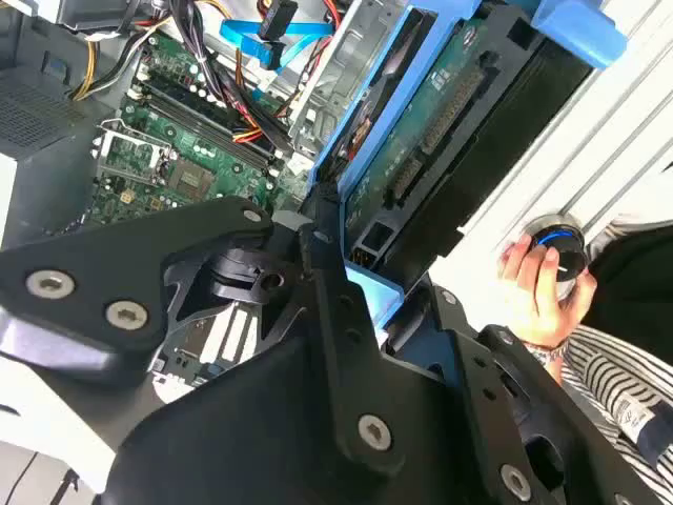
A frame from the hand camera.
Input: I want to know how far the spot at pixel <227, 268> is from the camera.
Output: 105 millimetres
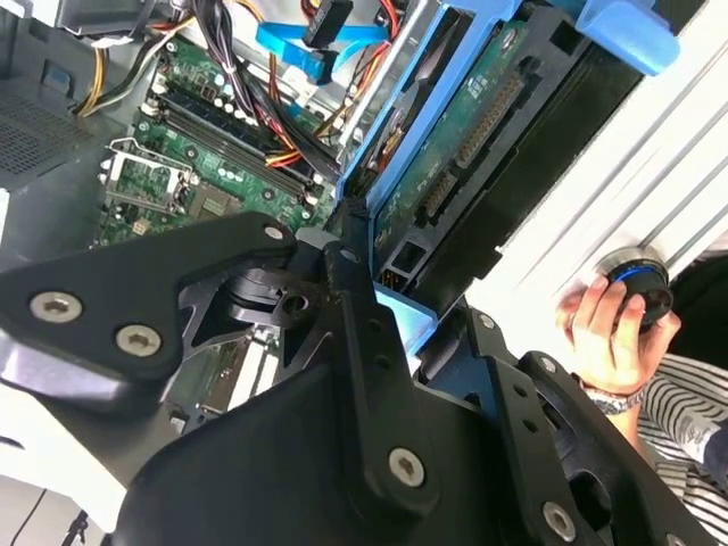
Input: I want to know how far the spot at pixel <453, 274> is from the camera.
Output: 125 millimetres
